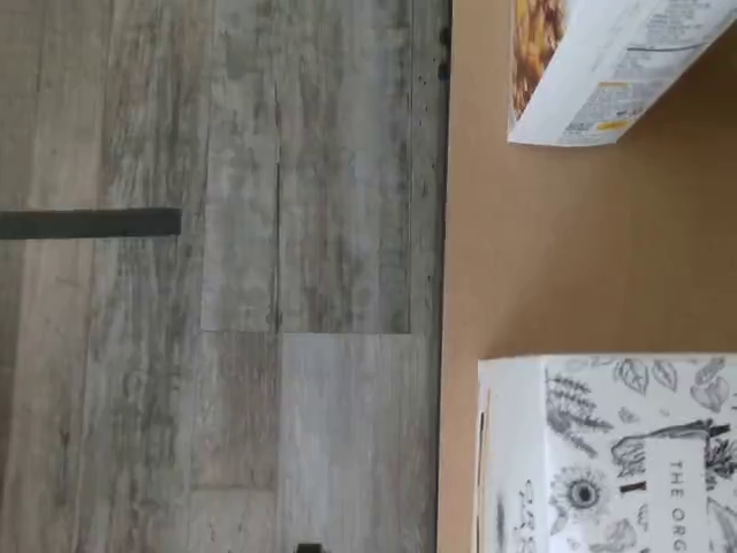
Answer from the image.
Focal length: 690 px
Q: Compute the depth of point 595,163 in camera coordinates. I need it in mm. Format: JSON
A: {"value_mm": 375}
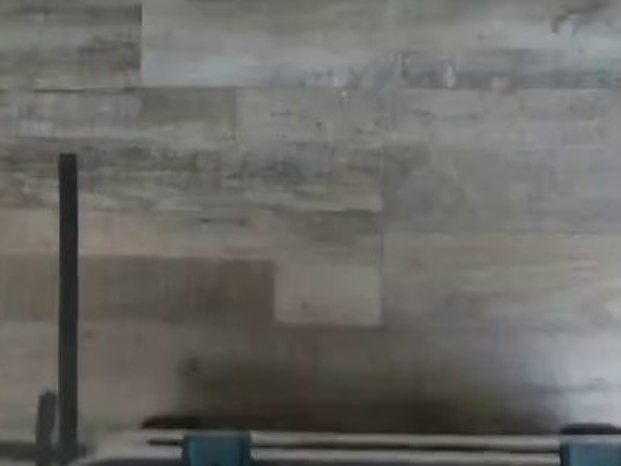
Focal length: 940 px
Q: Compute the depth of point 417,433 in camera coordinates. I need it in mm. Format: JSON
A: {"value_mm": 931}
